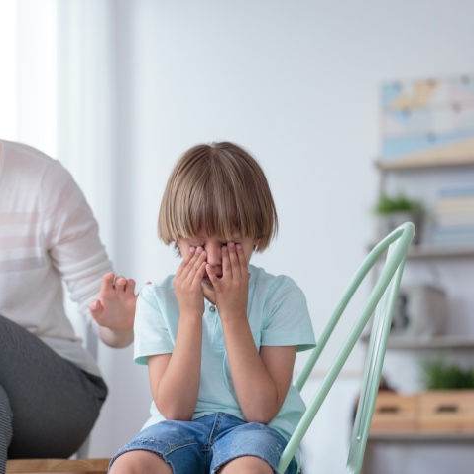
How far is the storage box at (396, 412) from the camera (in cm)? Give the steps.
Endpoints: (373, 412), (417, 412)
Real size ~ 15.8 cm
Apparent size = 417 - 373 = 44 px
Focal length ~ 1900 px
Distance = focal length * real size / apparent size = 1900 * 15.8 / 44 = 682.3 cm
